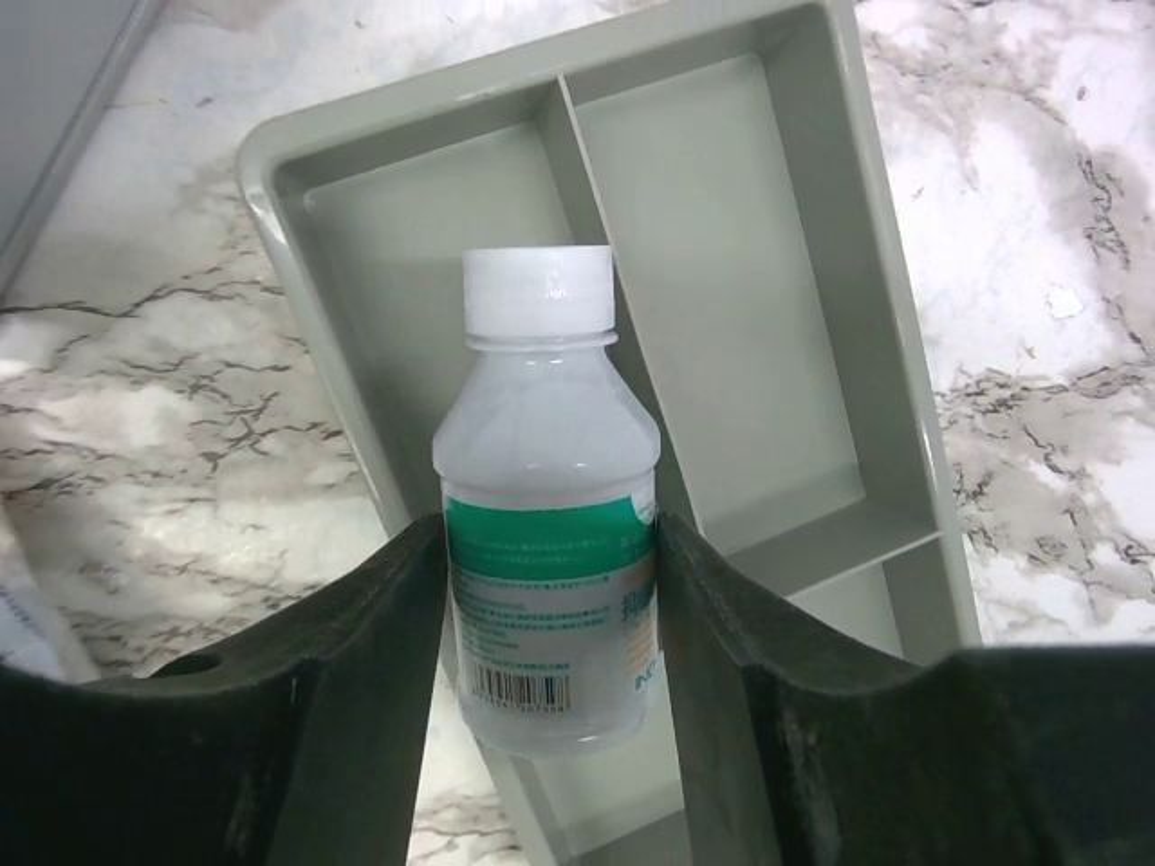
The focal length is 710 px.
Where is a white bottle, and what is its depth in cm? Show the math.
Location: (547, 446)
Edges: (546, 248), (546, 755)
Span in the image = 755 - 248 = 507 px
Physical span ≈ 9.4 cm
Depth = focal length × physical span / span in the image = 710 × 9.4 / 507 = 13.2 cm
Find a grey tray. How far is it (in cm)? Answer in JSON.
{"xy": [699, 136], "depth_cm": 19.5}
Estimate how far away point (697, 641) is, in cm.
9.4
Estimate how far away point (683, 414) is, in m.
0.209
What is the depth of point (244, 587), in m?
0.193
